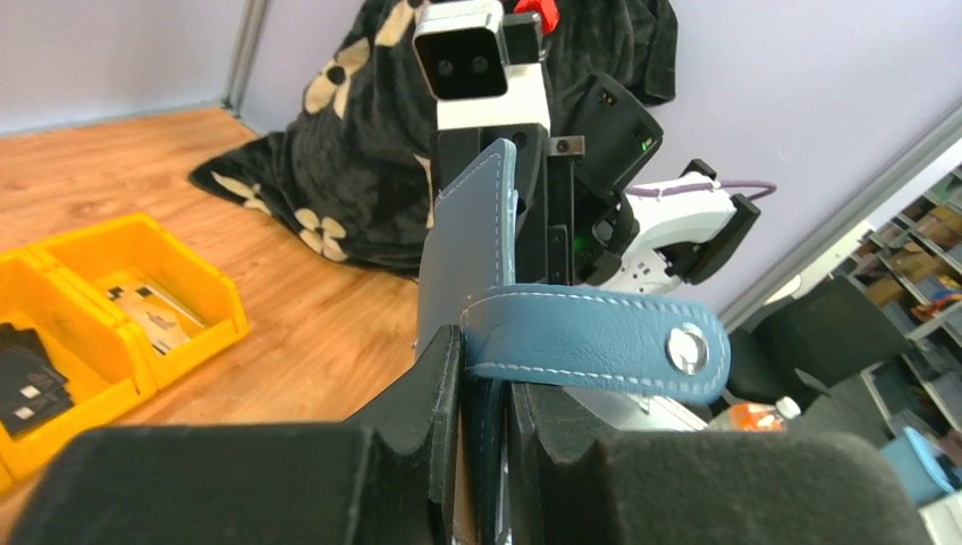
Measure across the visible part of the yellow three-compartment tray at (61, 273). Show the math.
Physical span ≈ 18.5 cm
Edge pixels: (27, 247), (130, 408)
Apparent span = √((130 − 27)² + (408 − 247)²) = 191 px
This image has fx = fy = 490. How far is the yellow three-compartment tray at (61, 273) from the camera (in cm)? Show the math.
Depth = focal length × physical span / apparent span = 490 × 18.5 / 191 = 47.5 cm
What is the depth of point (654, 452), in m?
0.033
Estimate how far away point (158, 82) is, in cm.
81.9
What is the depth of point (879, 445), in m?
3.634
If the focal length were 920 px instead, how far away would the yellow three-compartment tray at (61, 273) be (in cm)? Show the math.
Depth = focal length × physical span / apparent span = 920 × 18.5 / 191 = 89.1 cm
